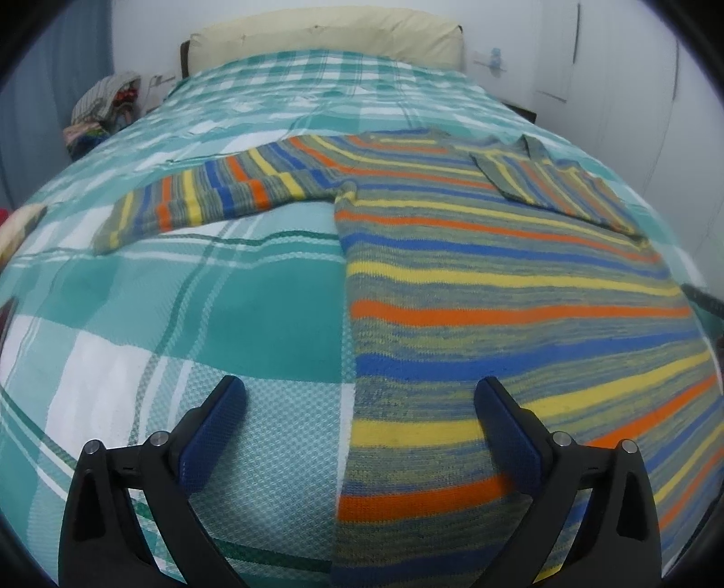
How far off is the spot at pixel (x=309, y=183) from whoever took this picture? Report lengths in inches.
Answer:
8.3
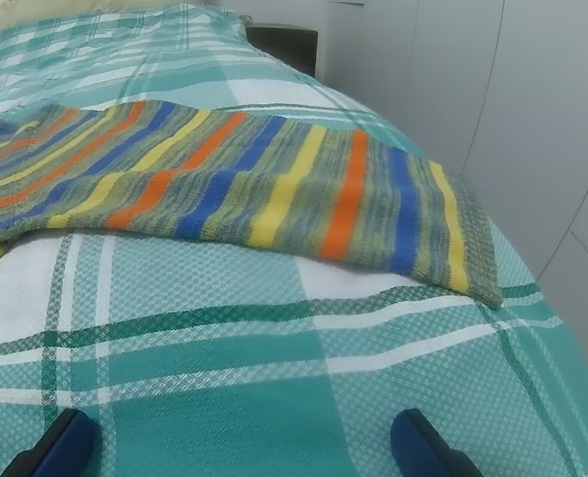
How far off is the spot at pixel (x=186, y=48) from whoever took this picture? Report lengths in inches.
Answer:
22.8
